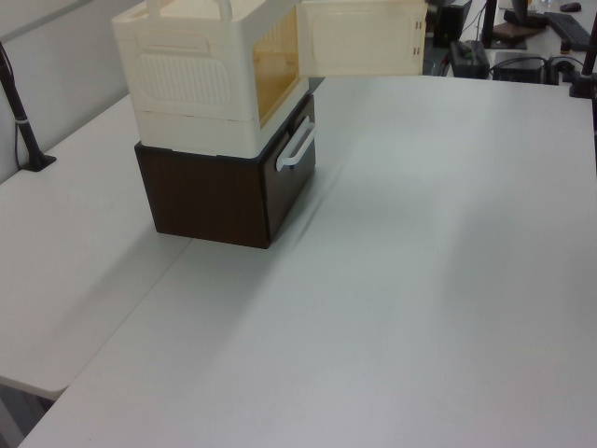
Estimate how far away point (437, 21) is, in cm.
105.8
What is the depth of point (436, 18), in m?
1.05
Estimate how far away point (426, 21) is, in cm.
106.6
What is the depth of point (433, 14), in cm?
104.5
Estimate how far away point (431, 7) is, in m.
1.04
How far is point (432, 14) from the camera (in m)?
1.04
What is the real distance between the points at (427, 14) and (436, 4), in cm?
4.5
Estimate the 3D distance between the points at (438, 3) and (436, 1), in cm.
1.0
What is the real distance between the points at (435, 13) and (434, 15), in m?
0.004
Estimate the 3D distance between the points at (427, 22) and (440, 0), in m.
0.05
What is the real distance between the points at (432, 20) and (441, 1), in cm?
3.7
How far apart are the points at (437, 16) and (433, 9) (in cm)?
1.6
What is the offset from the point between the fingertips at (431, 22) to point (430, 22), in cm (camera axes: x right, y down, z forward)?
-0.3, 0.2, -0.6
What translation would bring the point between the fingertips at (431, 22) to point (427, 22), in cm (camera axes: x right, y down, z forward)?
-0.8, 0.1, -0.4
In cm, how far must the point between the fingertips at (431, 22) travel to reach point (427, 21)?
0.9
